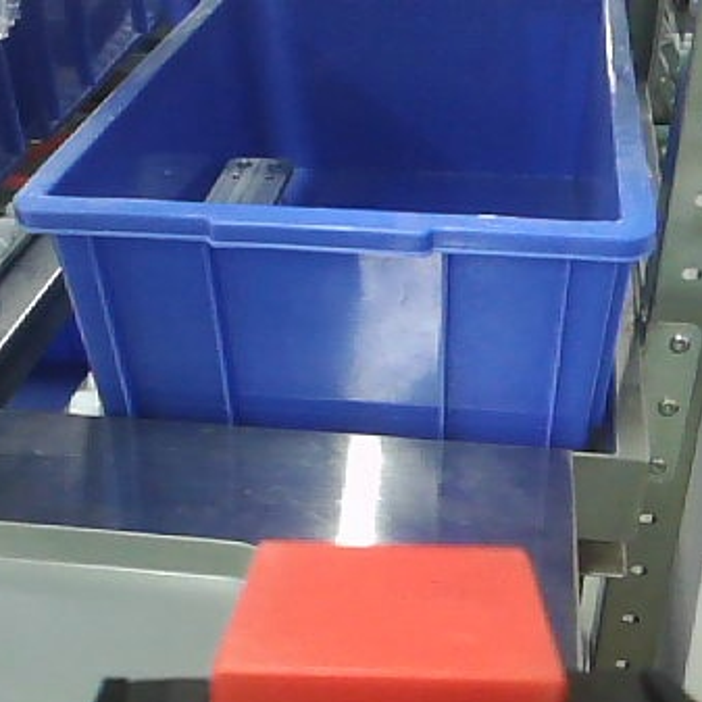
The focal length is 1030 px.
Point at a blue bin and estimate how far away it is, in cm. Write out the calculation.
Pixel: (430, 286)
Edge pixels: (26, 223), (655, 223)
Size in pixels = 655 - 26 = 629 px
Actual size ~ 33.2 cm
Depth = focal length * actual size / size in pixels = 1030 * 33.2 / 629 = 54.4 cm
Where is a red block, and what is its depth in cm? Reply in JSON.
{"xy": [392, 686], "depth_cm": 9.9}
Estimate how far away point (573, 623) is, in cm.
47.5
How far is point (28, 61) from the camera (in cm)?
98.6
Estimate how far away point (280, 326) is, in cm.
59.2
